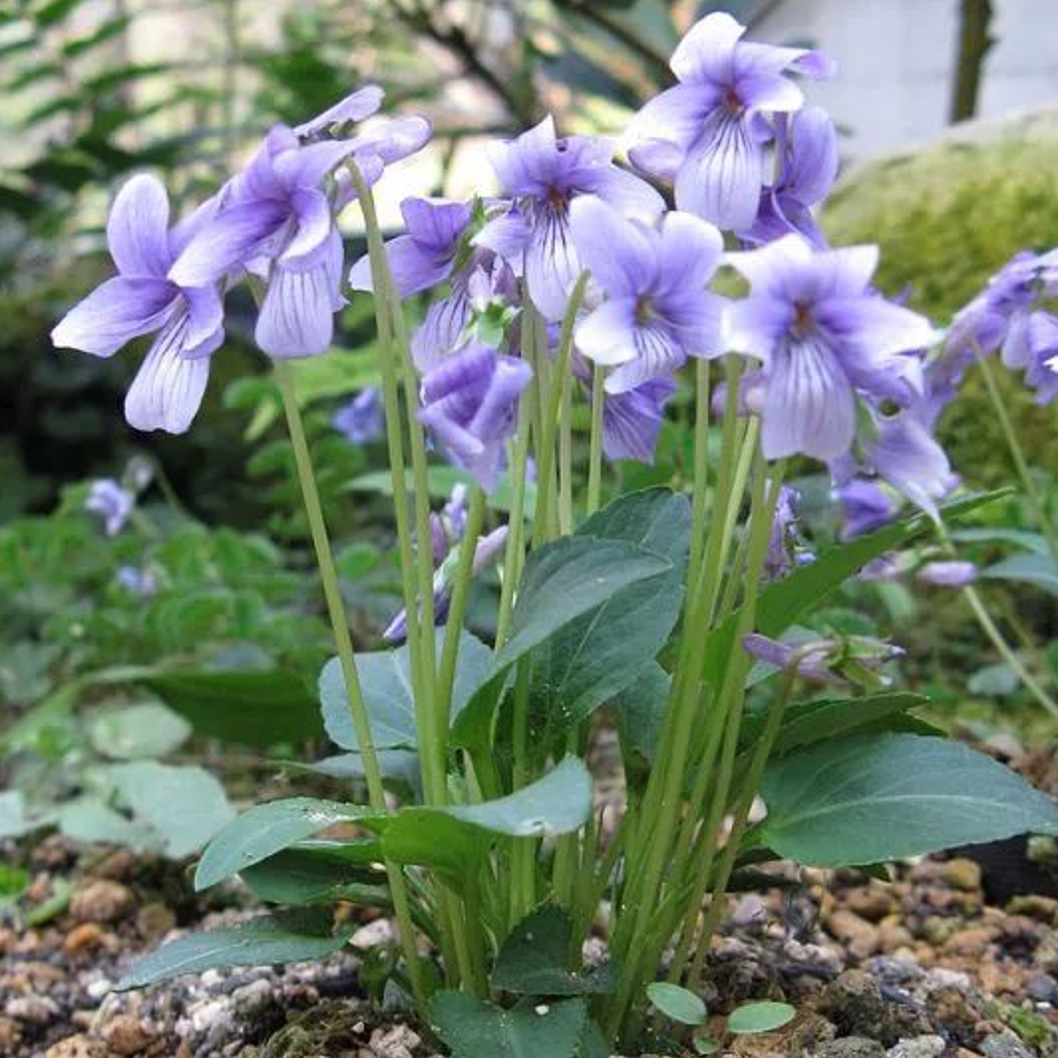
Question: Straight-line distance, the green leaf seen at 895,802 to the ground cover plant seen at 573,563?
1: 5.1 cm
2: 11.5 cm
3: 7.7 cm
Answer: 1

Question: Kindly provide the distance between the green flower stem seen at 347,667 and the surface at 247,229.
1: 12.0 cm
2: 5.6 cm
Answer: 2

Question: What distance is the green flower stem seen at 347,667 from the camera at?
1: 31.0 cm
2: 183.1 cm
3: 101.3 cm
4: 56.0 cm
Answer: 1

